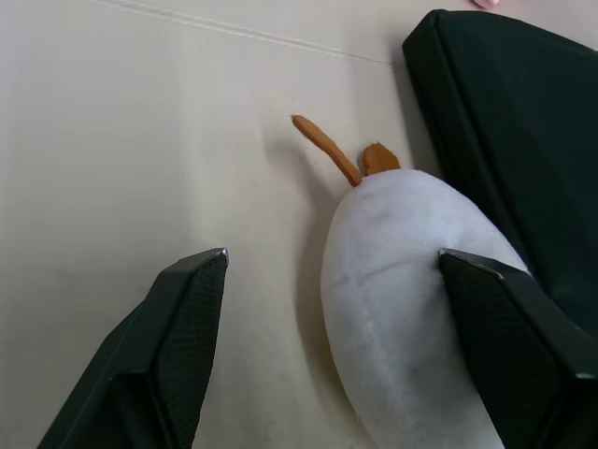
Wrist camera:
**Question:** in the picture how much farther away point (264, 129) is than point (384, 337)
No need to be exact. Use a full sentence.
**Answer:** Relative to the camera, point (264, 129) is deeper than point (384, 337) by 2 inches.

**Question:** Depth reading at point (475, 279)? No need to be exact. Use a full sentence.
**Answer:** Point (475, 279) sits 3 inches from the camera.

**Question:** Camera distance of point (415, 259)? No need to be exact. Use a full sentence.
**Answer:** The estimated depth of point (415, 259) from the camera is 4 inches.

**Question:** How much extra depth does point (264, 219) have over point (193, 430)? No need to be exact. Use a full sentence.
**Answer:** In this image, point (264, 219) is behind point (193, 430) by roughly 2 inches.

**Question:** Say the depth of point (281, 197). No need to be exact. Use a full sentence.
**Answer:** The z-distance from the camera to point (281, 197) is 5 inches.

**Question:** I need the actual distance from point (281, 197) to point (264, 129), not the on-screen one. No need to be exact. Use a full sentence.
**Answer:** As the crow flies, point (281, 197) to point (264, 129) is 1 inch.

